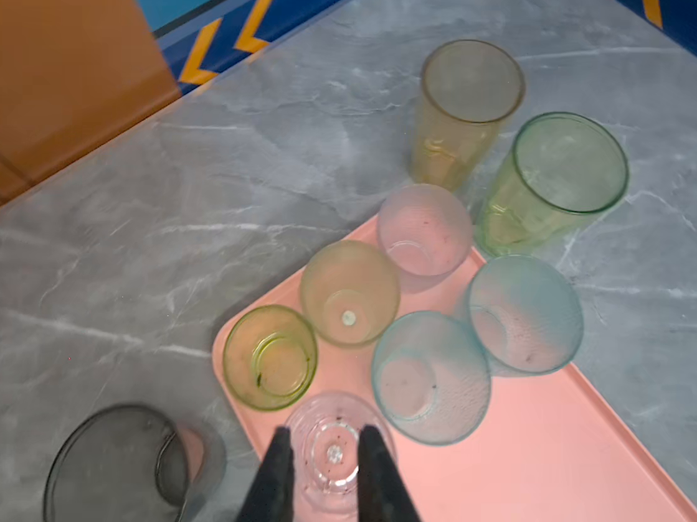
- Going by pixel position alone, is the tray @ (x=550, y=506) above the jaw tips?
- no
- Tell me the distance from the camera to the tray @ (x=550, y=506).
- 34.5 cm
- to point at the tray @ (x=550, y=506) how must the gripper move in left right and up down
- 18.3 cm to the right, 27.0 cm down
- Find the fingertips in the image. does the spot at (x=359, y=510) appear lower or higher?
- lower
